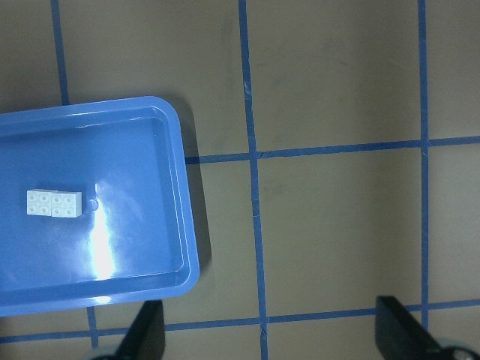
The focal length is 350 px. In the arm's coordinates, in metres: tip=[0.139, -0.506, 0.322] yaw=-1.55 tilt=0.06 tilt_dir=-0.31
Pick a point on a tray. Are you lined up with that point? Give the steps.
Tray: at (115, 150)
Going straight down, the gripper lands at: (246, 209)
Error right in the picture: about -0.176 m
Error up in the picture: about 0.087 m
Picture right, in the arm's axes = (cos(yaw), sin(yaw)) = (cos(-1.55), sin(-1.55)) = (0.021, -1.000)
Picture up, in the arm's axes = (-sin(yaw), cos(yaw)) = (1.000, 0.021)
Move = error right * picture right + error up * picture up = -0.176 * (0.021, -1.000) + 0.087 * (1.000, 0.021) = (0.083, 0.178) m
Goal = tip + move = (0.139, -0.506) + (0.083, 0.178) = (0.222, -0.328) m
Distance to move = sqrt(0.083^2 + 0.178^2) = 0.196 m
Lined up (within 0.02 m)? 0.196 >= 0.02, so no
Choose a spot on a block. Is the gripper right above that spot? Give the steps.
Block: at (65, 202)
Going straight down, the gripper lands at: (246, 209)
Error right in the picture: about -0.241 m
Error up in the picture: about 0.018 m
Picture right, in the arm's axes = (cos(yaw), sin(yaw)) = (cos(-1.55), sin(-1.55)) = (0.021, -1.000)
Picture up, in the arm's axes = (-sin(yaw), cos(yaw)) = (1.000, 0.021)
Move = error right * picture right + error up * picture up = -0.241 * (0.021, -1.000) + 0.018 * (1.000, 0.021) = (0.013, 0.241) m
Goal = tip + move = (0.139, -0.506) + (0.013, 0.241) = (0.152, -0.265) m
Distance to move = sqrt(0.013^2 + 0.241^2) = 0.241 m
Lined up (within 0.02 m)? 0.241 >= 0.02, so no
